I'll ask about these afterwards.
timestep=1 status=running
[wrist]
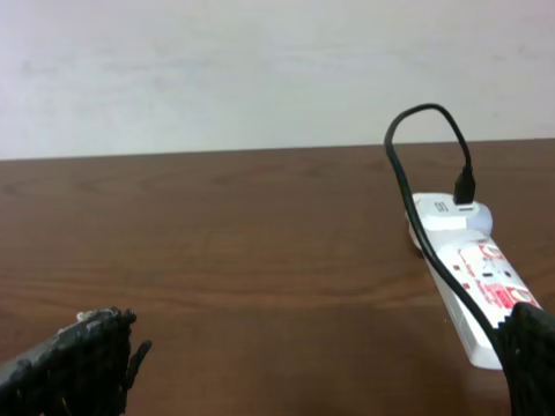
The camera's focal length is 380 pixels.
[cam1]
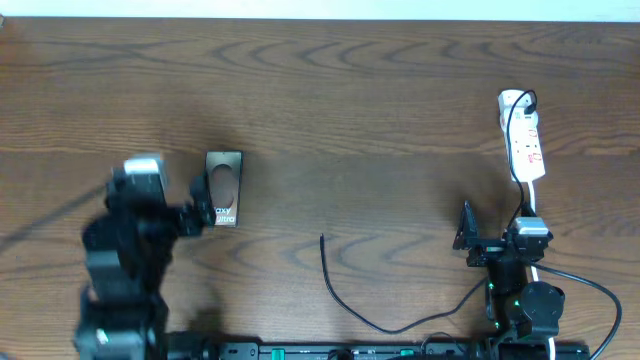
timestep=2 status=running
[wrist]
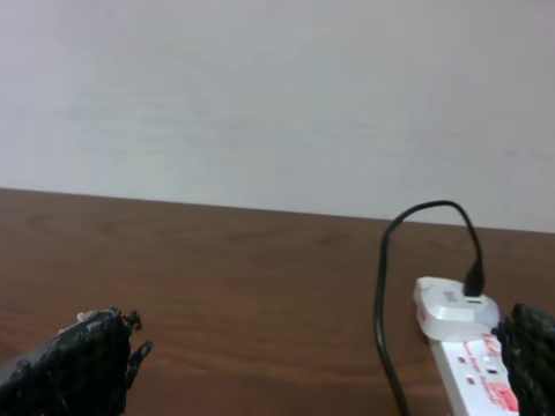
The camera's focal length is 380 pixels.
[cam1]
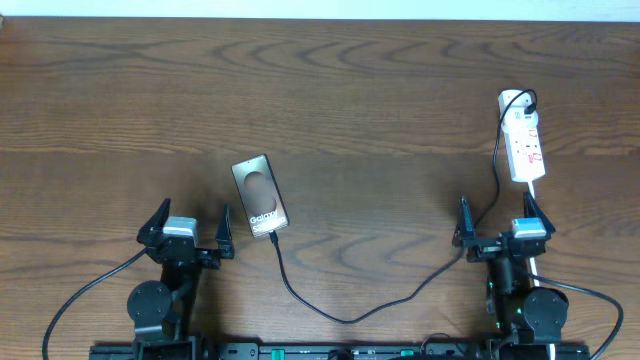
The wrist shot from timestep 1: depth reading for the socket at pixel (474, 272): 0.302 m.
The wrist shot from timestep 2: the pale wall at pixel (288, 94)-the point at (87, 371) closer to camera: The point at (87, 371).
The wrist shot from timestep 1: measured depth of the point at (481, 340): 0.251 m.
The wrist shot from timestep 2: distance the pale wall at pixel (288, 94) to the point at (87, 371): 0.535 m.
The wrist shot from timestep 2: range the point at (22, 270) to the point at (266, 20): 0.456 m.
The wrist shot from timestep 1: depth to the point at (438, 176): 0.497 m.
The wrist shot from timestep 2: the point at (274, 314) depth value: 0.409 m.
